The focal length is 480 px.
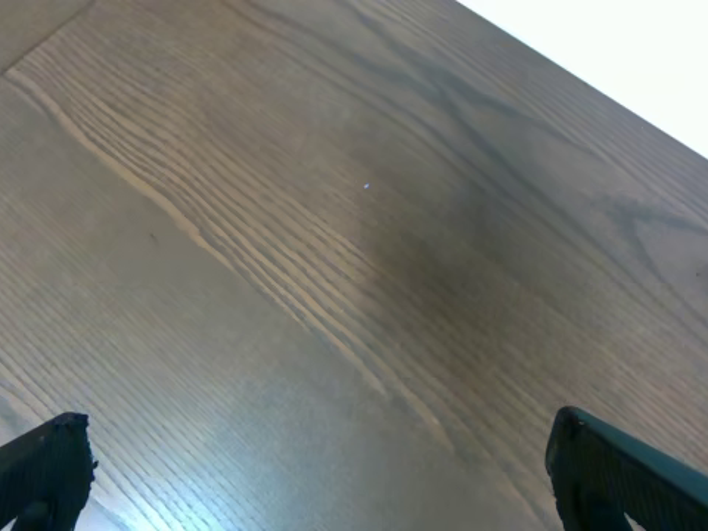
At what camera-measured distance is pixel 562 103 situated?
46.5 centimetres

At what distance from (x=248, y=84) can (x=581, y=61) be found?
0.31 meters

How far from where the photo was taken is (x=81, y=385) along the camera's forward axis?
0.34 metres

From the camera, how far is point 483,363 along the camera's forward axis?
1.258ft

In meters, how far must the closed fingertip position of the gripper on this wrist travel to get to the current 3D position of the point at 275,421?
0.28

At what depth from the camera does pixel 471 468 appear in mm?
359

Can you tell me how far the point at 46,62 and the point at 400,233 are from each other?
0.37 metres

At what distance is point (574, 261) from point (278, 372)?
0.26m

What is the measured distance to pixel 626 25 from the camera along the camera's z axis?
0.40m

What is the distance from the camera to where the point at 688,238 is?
43.6 cm

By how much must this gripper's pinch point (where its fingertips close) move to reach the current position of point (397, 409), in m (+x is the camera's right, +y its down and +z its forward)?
(0.042, 0.075, 0.271)

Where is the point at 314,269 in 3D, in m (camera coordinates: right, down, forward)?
(-0.033, 0.003, 0.391)

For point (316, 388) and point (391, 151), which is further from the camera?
point (391, 151)

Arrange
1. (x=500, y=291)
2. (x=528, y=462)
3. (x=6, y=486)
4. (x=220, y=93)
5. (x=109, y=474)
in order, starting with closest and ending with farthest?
(x=6, y=486), (x=109, y=474), (x=528, y=462), (x=500, y=291), (x=220, y=93)

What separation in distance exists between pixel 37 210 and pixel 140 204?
87 millimetres

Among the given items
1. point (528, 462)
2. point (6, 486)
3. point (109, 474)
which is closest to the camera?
point (6, 486)

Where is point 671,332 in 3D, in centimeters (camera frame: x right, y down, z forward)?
(25.5, 5.4, 40.8)

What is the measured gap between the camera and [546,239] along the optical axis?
0.42 m

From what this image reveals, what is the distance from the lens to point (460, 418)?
1.211 feet

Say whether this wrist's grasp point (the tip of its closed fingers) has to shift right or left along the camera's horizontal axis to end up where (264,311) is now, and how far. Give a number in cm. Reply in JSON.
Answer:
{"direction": "left", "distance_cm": 6.2}

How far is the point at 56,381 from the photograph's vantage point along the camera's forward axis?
0.34 metres

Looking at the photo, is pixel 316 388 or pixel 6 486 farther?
pixel 316 388

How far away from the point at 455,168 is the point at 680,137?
212 millimetres

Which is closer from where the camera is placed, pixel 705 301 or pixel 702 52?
pixel 702 52

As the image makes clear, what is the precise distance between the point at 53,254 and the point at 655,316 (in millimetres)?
495

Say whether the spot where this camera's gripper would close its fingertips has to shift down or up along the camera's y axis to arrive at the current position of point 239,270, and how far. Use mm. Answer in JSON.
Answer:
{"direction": "up", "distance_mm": 30}

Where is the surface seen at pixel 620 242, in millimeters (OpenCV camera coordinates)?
(225, -19, 428)
